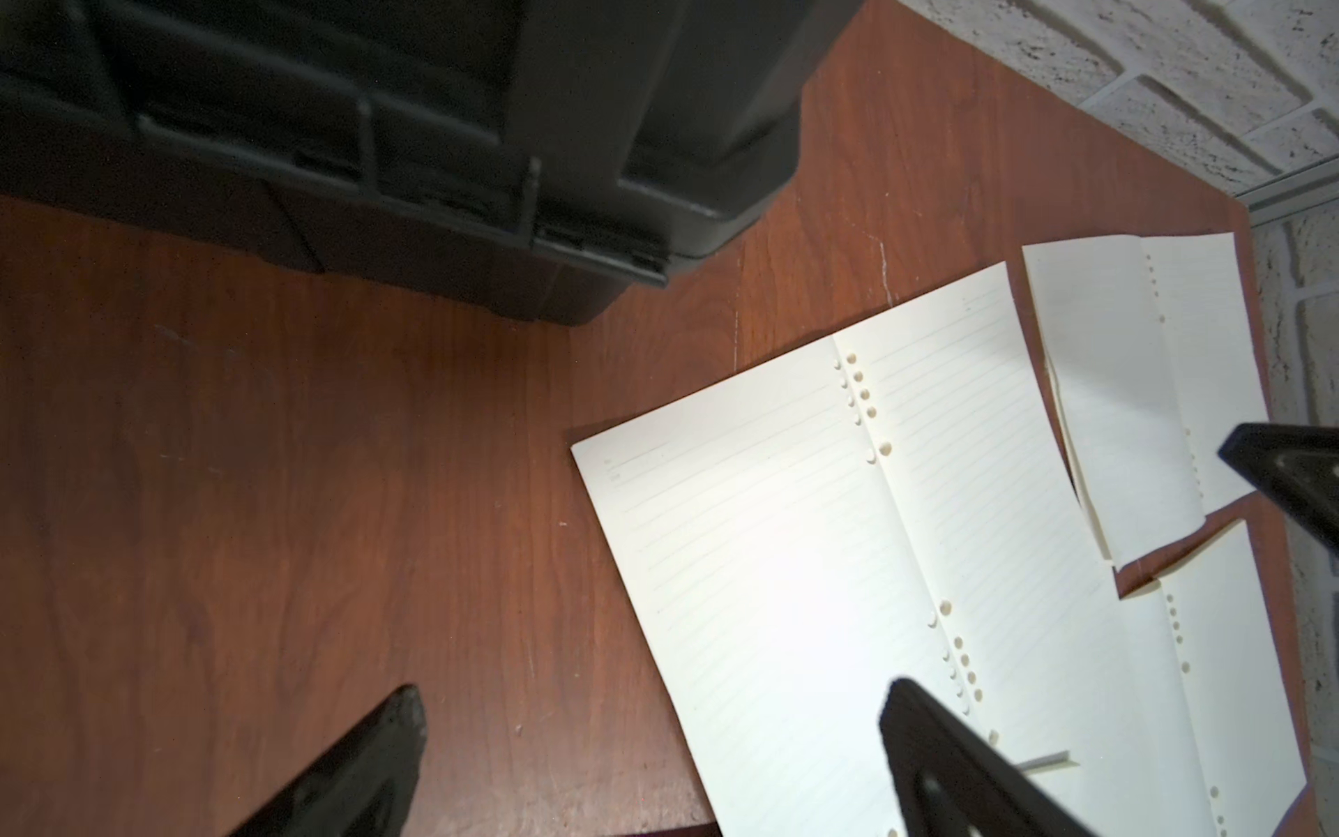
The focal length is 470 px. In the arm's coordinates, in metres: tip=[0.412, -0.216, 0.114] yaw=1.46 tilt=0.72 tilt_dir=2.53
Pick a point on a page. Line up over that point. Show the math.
Page: at (1099, 315)
Spot straight below the gripper: (564, 596)
Error right in the picture ~ 0.385 m
Error up in the picture ~ 0.160 m
Picture right, in the arm's axes = (cos(yaw), sin(yaw)) = (cos(1.46), sin(1.46)) = (0.111, 0.994)
Picture up, in the arm's axes = (-sin(yaw), cos(yaw)) = (-0.994, 0.111)
Move = error right * picture right + error up * picture up = 0.385 * (0.111, 0.994) + 0.160 * (-0.994, 0.111) = (-0.116, 0.400) m
New position = tip + move = (0.412, -0.216) + (-0.116, 0.400) = (0.296, 0.184) m
Length of the move = sqrt((-0.116)**2 + 0.400**2) = 0.416 m
Already lined up (within 0.02 m)? 0.416 >= 0.02, so no
